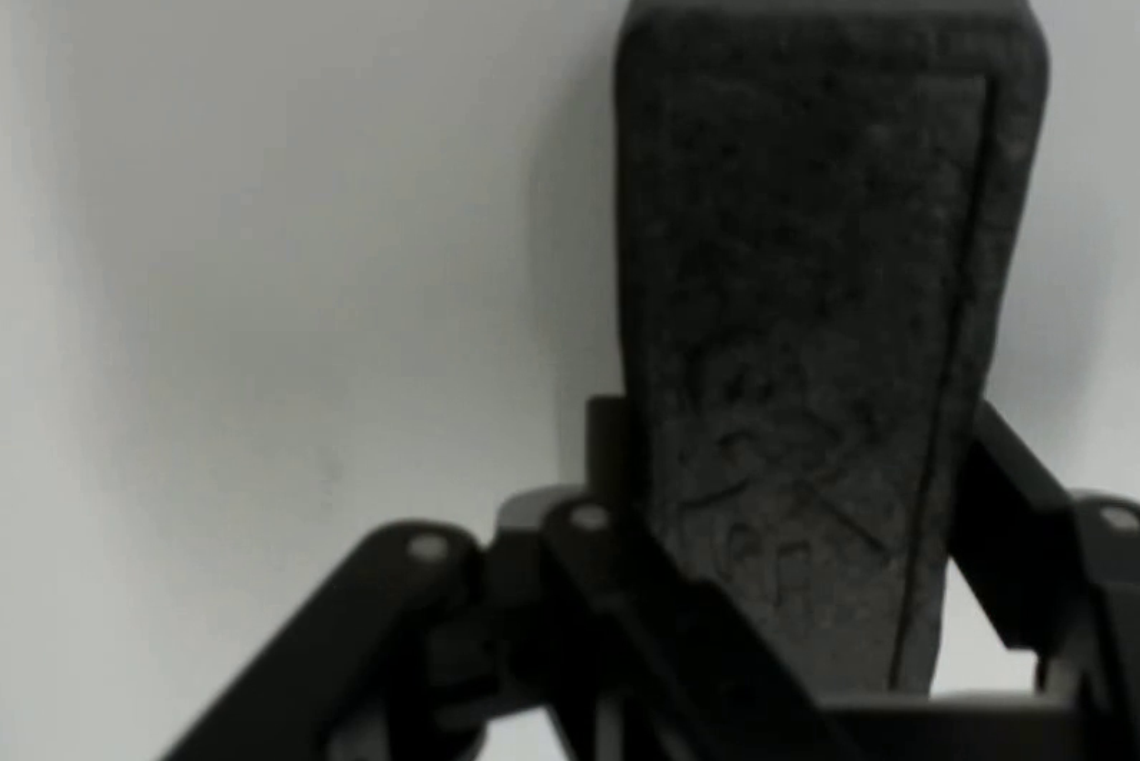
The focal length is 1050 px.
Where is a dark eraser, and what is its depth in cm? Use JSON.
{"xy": [829, 75], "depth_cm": 12.2}
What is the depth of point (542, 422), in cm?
22.8
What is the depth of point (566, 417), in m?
0.226
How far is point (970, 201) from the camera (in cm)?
12.8
